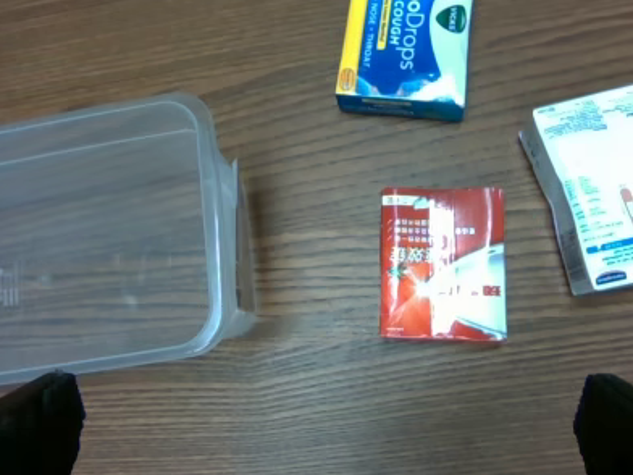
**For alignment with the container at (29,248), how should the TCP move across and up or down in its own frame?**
Left by 21.0 cm, down by 10.6 cm.

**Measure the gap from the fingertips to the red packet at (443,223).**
22.1 cm.

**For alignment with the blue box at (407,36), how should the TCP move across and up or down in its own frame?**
Right by 5.3 cm, up by 3.5 cm.

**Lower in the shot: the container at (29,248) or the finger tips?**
The finger tips.

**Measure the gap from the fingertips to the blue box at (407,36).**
28.5 cm.

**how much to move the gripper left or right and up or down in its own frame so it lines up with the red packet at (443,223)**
Right by 6.9 cm, down by 6.0 cm.

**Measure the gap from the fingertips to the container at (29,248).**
34.7 cm.

